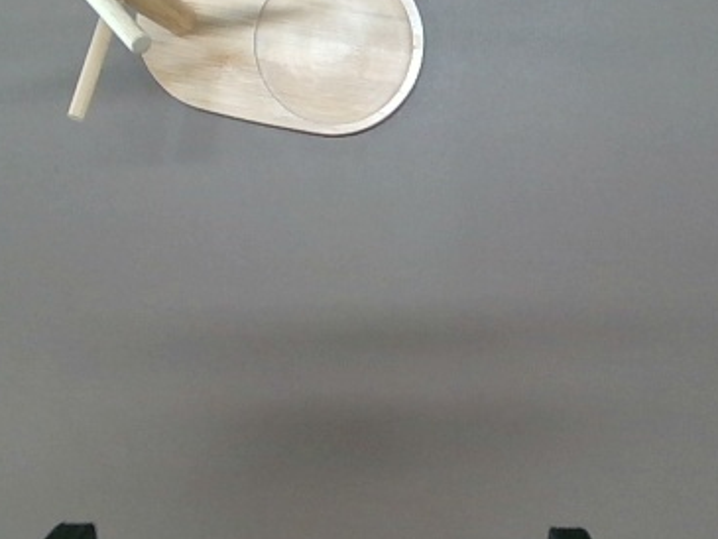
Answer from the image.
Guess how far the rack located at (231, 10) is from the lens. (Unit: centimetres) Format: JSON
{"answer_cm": 57.1}
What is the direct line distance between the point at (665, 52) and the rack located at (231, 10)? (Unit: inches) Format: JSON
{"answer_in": 13.0}
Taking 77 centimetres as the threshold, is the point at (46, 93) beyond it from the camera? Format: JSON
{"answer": false}
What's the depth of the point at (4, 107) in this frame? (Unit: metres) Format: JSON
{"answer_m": 0.598}
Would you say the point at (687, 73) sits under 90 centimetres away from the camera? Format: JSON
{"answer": true}
